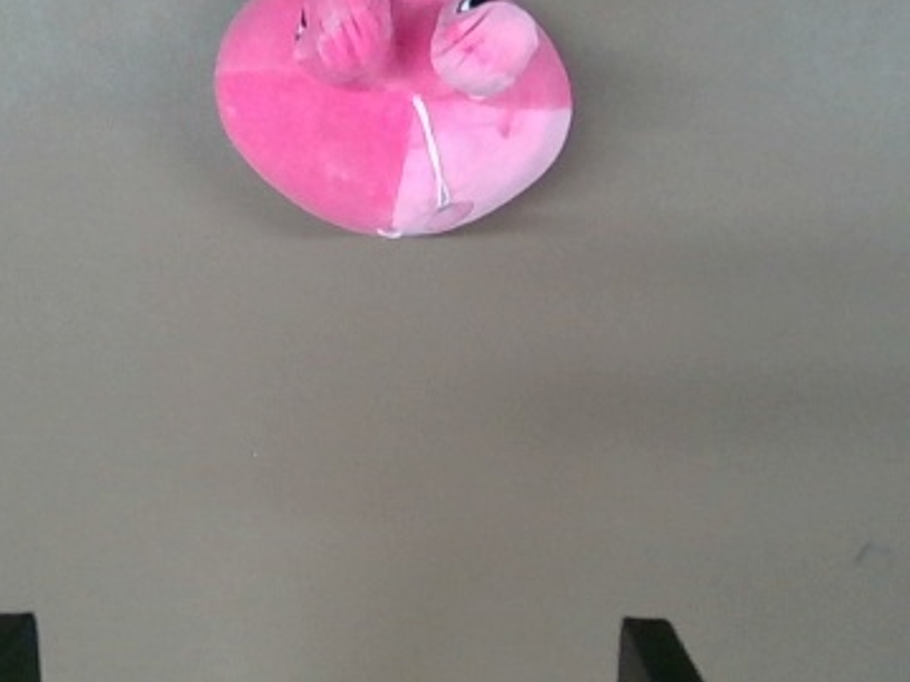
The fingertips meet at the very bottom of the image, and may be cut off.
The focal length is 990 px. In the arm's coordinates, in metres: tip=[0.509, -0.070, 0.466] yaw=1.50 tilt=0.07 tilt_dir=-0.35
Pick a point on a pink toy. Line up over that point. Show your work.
Pink toy: pixel (391, 92)
Where the gripper would land: (388, 292)
Offset right in the picture ≈ 0.006 m
Offset up in the picture ≈ 0.116 m
Picture right, in the arm's axes = (cos(yaw), sin(yaw)) = (cos(1.50), sin(1.50)) = (0.071, 0.997)
Picture up, in the arm's axes = (-sin(yaw), cos(yaw)) = (-0.997, 0.071)
Move = offset right × picture right + offset up × picture up = 0.006 × (0.071, 0.997) + 0.116 × (-0.997, 0.071) = (-0.115, 0.014) m
New position = tip + move = (0.509, -0.070) + (-0.115, 0.014) = (0.394, -0.056) m
Length of the move = √((-0.115)² + 0.014²) = 0.116 m
Lined up to begin with (within 0.02 m)? 0.116 ≥ 0.02, so no
